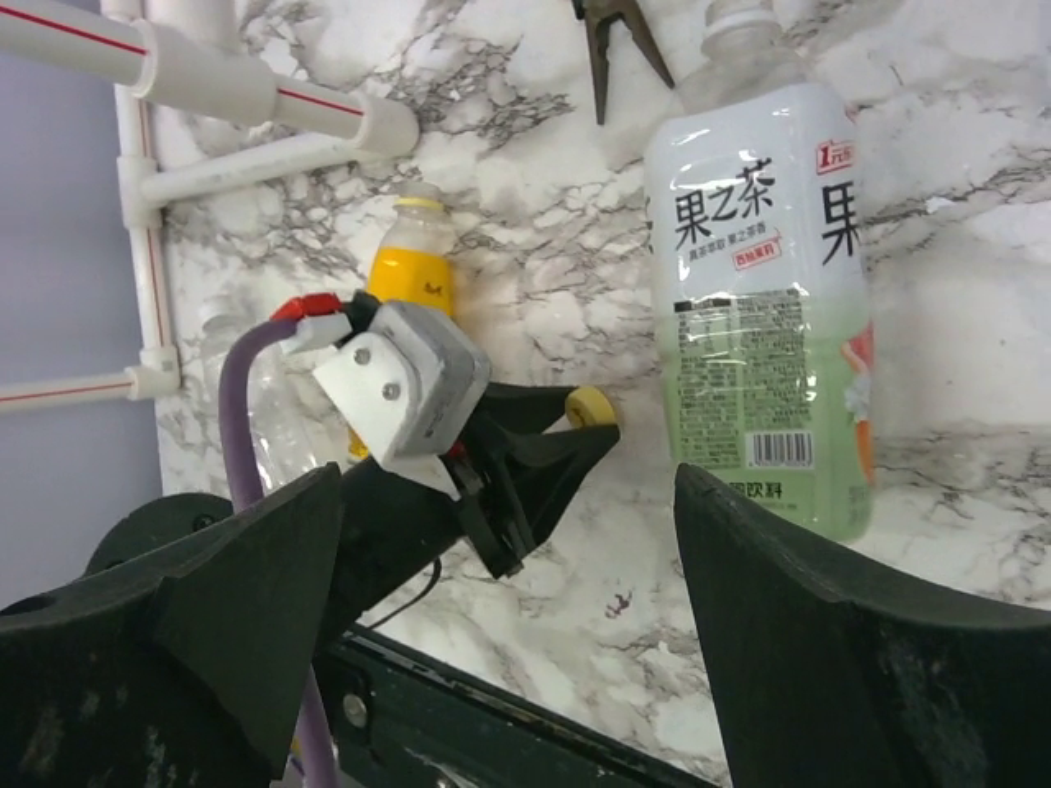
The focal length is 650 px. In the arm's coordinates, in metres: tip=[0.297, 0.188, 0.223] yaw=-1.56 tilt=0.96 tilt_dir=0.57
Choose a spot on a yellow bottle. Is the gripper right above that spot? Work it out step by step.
Yellow bottle: at (408, 261)
Spot straight below the gripper: (716, 418)
Gap right in the image ≈ -0.202 m
Gap up in the image ≈ 0.078 m
Image right, in the arm's axes = (cos(yaw), sin(yaw)) = (cos(-1.56), sin(-1.56)) = (0.011, -1.000)
Image up, in the arm's axes = (-sin(yaw), cos(yaw)) = (1.000, 0.011)
Move = gap right * image right + gap up * image up = -0.202 * (0.011, -1.000) + 0.078 * (1.000, 0.011) = (0.076, 0.203) m
New position = tip + move = (0.297, 0.188) + (0.076, 0.203) = (0.373, 0.391) m
Length of the move = sqrt(0.076^2 + 0.203^2) = 0.217 m
Lined up (within 0.02 m)? 0.217 >= 0.02, so no
